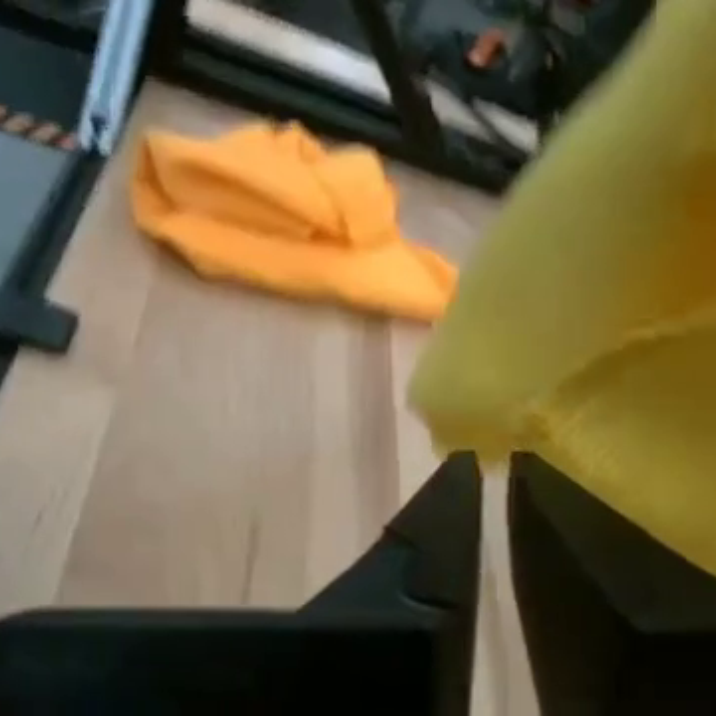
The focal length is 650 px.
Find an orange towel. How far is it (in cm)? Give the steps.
Location: (269, 207)
Endpoints: (134, 175), (400, 233)
Span in pixels = √((400 - 134)² + (233 - 175)²) = 272 px
Real span ≈ 15.9 cm
Distance from the camera = focal length × real span / span in pixels = 650 × 15.9 / 272 = 38.0 cm
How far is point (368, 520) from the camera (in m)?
0.307
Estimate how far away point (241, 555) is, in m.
0.270
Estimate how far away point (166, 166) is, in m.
0.361
